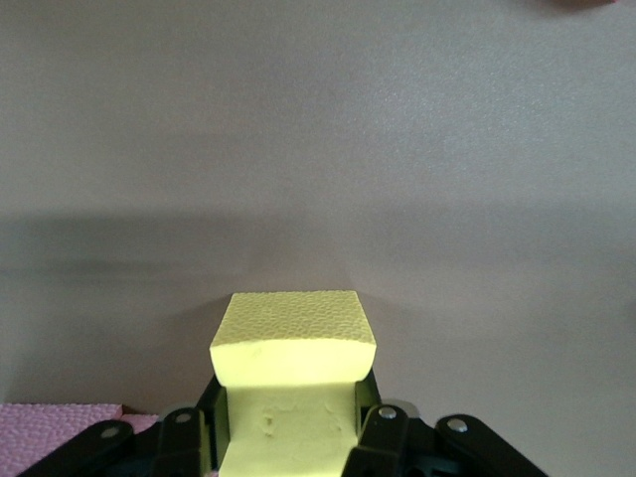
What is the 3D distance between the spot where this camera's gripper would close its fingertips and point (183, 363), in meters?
0.065

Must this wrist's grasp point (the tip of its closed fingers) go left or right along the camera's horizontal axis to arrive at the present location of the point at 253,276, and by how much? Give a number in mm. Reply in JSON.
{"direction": "left", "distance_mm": 21}

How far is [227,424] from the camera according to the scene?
13.4cm

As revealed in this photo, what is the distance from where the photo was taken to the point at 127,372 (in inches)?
7.61

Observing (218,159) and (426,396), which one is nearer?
(218,159)

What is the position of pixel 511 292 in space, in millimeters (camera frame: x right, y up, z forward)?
(97, -27, 195)

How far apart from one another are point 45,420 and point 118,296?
7.0cm

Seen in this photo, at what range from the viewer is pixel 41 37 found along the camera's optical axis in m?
0.165

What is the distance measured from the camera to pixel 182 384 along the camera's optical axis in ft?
0.640

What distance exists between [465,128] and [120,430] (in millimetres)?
179

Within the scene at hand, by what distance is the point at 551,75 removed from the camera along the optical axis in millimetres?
177

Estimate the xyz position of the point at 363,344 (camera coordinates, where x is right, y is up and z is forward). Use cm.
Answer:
(1.5, -3.6, 13.1)

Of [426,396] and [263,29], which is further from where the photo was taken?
[426,396]

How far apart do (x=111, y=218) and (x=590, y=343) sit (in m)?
0.251

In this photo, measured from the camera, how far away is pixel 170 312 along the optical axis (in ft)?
0.617

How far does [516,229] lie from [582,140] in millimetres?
52

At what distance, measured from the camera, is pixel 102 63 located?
0.551ft

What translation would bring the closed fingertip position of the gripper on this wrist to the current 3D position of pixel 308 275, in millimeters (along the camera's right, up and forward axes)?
(5, 43, 22)

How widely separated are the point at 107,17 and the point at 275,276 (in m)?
0.136

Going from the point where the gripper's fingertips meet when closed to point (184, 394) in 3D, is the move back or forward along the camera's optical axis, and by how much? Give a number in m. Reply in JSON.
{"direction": "forward", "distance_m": 0.032}

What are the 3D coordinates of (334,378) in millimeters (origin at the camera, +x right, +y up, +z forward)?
(5, -48, 133)

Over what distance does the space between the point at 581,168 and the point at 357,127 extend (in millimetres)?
112

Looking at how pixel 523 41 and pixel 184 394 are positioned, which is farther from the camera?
pixel 184 394

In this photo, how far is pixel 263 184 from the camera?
179 millimetres

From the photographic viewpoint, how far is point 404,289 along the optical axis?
0.190m
